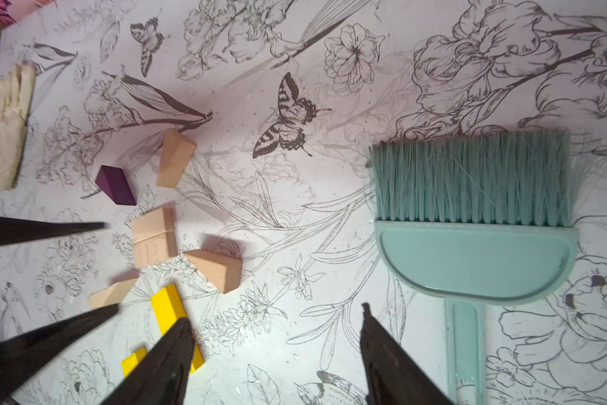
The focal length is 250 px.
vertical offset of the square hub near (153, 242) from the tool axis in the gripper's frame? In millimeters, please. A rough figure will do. Down by 102mm
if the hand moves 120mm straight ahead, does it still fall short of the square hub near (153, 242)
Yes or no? Yes
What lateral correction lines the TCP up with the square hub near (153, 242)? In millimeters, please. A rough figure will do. Left by 152mm
